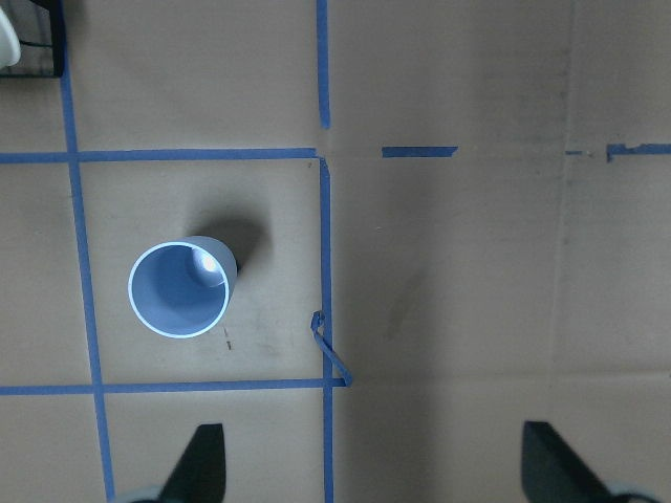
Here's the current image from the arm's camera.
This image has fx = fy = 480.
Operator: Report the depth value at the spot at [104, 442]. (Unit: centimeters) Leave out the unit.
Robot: 51.8
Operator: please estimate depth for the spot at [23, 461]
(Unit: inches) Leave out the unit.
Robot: 20.4
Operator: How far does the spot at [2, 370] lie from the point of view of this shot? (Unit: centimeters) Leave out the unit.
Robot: 49.7
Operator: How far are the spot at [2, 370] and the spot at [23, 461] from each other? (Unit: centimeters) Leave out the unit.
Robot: 10.5
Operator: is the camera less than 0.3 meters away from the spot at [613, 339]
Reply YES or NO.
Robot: NO.
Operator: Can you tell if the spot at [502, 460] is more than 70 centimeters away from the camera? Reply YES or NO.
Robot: NO.
